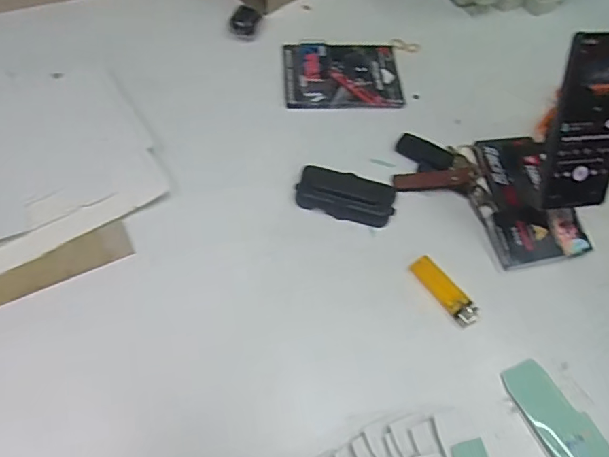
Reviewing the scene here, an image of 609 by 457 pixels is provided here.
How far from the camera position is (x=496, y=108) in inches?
25.61

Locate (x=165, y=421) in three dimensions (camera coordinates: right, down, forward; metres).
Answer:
(-0.120, 0.167, 0.439)

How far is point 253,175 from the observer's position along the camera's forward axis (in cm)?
58.1

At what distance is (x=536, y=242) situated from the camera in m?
0.53

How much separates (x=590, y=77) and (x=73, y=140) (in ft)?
1.72

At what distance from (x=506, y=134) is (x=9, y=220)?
570mm

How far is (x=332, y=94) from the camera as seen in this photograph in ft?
2.13

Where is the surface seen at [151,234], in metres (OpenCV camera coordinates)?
(-0.158, 0.006, 0.528)

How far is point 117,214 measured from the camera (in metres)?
0.53

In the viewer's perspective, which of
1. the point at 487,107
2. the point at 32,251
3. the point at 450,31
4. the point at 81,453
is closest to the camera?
the point at 81,453

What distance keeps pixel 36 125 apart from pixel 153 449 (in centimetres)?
37.5

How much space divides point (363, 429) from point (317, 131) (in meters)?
0.35

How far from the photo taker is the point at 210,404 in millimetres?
454

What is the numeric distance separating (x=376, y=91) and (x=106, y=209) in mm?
361

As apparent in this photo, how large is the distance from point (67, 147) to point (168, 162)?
0.11 m

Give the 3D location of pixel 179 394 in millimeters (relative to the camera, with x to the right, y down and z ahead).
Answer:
(-111, 148, 452)

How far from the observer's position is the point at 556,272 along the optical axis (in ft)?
1.70

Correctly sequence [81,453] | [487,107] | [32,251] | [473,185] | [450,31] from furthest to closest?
[450,31], [487,107], [473,185], [32,251], [81,453]

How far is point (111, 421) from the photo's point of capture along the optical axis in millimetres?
432

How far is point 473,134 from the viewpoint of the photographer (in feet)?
2.04

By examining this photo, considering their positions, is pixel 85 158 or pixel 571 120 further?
pixel 85 158

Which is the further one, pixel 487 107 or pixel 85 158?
pixel 487 107

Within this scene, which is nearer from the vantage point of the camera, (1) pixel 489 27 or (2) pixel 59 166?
(2) pixel 59 166
